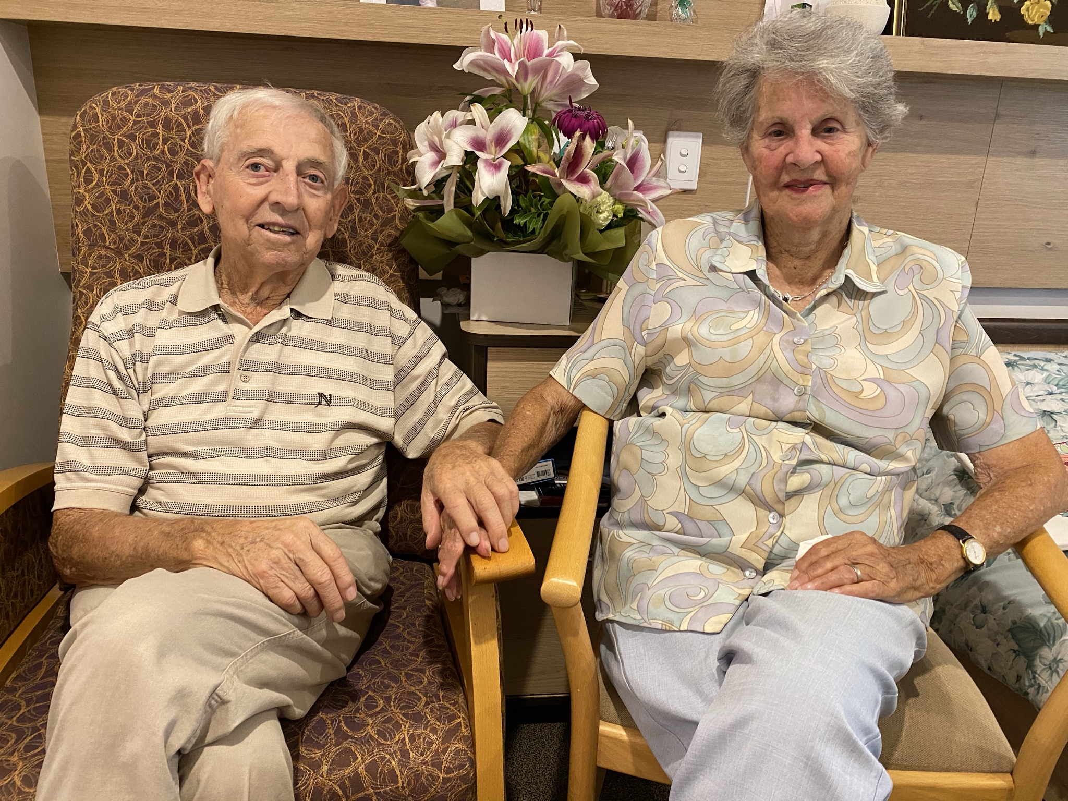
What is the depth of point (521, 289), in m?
1.389
